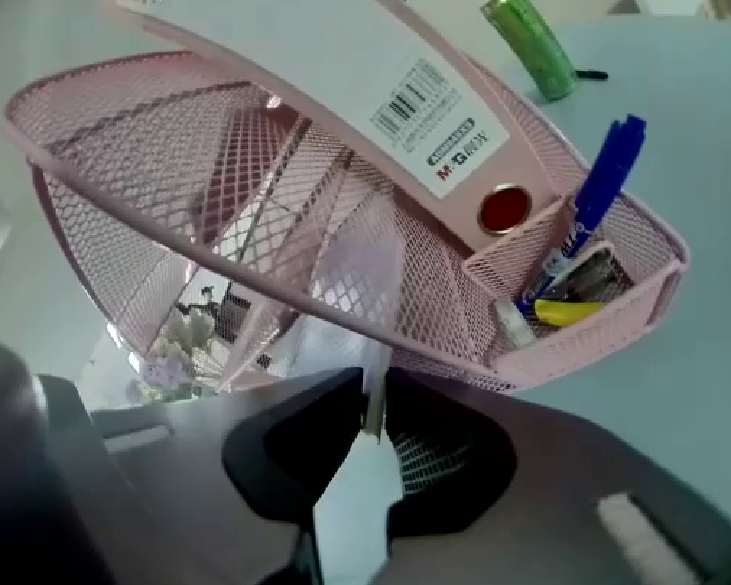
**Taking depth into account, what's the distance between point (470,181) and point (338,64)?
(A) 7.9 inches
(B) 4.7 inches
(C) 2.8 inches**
C

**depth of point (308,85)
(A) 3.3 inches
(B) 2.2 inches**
B

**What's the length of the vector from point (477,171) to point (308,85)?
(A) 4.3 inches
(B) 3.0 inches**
B

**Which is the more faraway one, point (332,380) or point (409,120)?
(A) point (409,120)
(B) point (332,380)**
B

